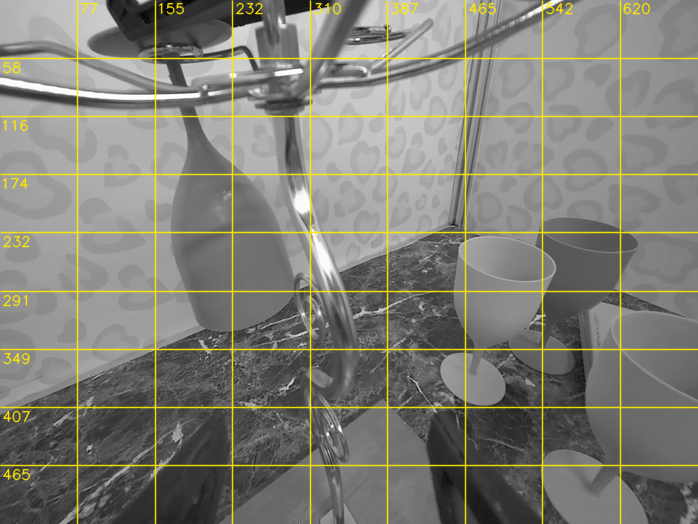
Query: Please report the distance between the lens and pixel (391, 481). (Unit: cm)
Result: 27.1
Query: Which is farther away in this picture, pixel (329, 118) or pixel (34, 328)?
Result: pixel (329, 118)
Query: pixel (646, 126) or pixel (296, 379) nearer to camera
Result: pixel (296, 379)
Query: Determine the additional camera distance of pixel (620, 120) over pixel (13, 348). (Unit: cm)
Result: 18.3
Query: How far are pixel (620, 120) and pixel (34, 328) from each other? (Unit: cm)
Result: 94.6
